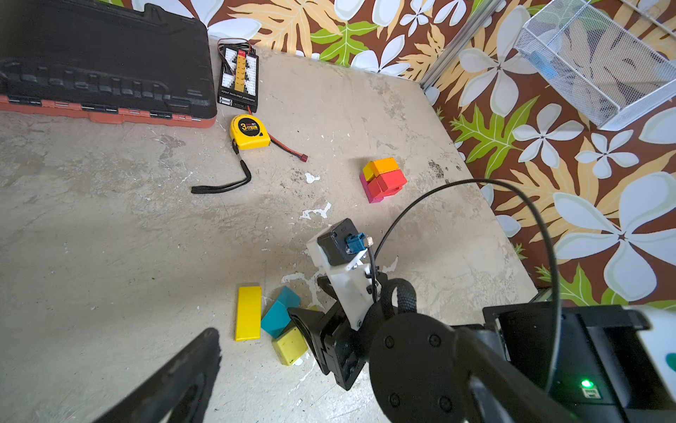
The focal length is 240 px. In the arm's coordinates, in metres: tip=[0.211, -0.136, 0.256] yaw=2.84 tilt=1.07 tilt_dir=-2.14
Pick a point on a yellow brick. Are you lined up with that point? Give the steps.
Yellow brick: pixel (247, 331)
Spot straight below the gripper: (244, 359)
Error right in the picture ~ -0.004 m
Error up in the picture ~ 0.026 m
Picture right, in the arm's axes = (cos(yaw), sin(yaw)) = (cos(2.84), sin(2.84)) = (-0.955, 0.297)
Picture up, in the arm's axes = (-sin(yaw), cos(yaw)) = (-0.297, -0.955)
Move = error right * picture right + error up * picture up = -0.004 * (-0.955, 0.297) + 0.026 * (-0.297, -0.955) = (-0.004, -0.026) m
New position = tip + move = (0.211, -0.136) + (-0.004, -0.026) = (0.207, -0.162) m
Distance to move = sqrt((-0.004)**2 + (-0.026)**2) = 0.026 m
Lined up (within 0.02 m)? 0.026 >= 0.02, so no
